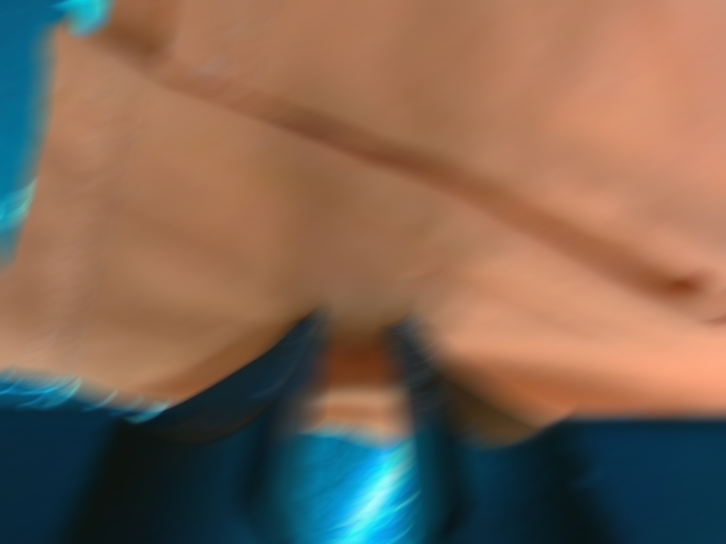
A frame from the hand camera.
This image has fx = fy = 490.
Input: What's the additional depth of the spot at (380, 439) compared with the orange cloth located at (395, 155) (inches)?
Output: 1.7 inches
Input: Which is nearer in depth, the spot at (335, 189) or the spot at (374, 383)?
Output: the spot at (335, 189)
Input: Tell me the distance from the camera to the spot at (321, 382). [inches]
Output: 6.2 inches
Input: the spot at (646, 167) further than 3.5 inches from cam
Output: yes
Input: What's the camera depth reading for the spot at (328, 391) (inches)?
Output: 6.3 inches
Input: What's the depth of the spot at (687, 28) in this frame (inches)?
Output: 4.9 inches
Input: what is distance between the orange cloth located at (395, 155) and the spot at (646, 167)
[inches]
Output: 2.9 inches
